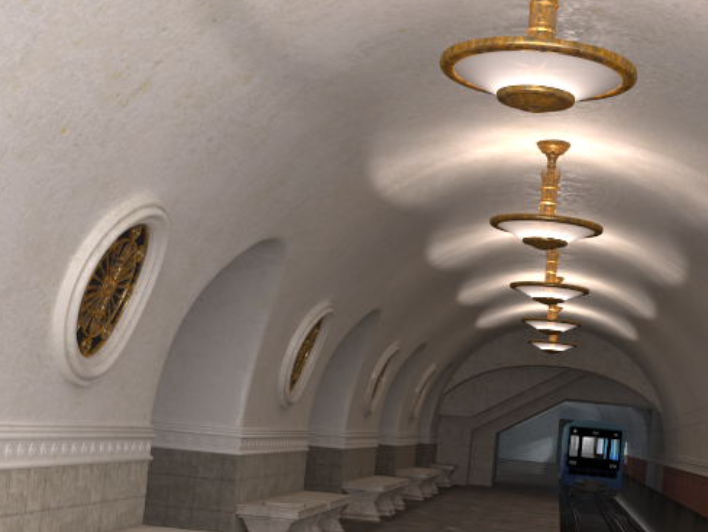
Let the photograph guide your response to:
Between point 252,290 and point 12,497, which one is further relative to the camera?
point 252,290

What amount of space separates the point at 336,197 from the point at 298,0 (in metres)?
4.14

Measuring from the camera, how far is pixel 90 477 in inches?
330

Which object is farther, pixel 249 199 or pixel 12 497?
pixel 249 199

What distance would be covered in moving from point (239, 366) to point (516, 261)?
761 centimetres

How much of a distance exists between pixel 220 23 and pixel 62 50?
111 cm

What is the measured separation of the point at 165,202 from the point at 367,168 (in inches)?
117

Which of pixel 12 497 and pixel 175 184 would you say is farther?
pixel 175 184

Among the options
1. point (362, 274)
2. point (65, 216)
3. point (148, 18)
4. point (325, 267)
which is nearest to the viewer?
point (148, 18)

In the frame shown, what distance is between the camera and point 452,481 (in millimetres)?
31151

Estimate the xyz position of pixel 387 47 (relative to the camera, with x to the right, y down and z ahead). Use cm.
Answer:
(22, -139, 828)

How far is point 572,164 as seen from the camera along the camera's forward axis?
12184 mm

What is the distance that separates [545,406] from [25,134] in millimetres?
27319

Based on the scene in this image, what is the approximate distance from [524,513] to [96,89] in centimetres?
1736

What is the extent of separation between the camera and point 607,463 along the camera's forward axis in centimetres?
4519

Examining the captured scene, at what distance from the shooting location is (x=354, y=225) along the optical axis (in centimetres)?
1235

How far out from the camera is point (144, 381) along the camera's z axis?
9243mm

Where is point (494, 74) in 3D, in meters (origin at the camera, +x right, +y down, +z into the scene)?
(0.70, -0.95, 6.40)

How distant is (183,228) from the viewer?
28.8 ft

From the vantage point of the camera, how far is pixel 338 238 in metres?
12.3

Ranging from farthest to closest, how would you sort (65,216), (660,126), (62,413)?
(660,126), (62,413), (65,216)

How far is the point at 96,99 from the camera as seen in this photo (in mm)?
6581

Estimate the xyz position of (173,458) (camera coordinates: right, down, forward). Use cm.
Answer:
(-171, 183, 1225)
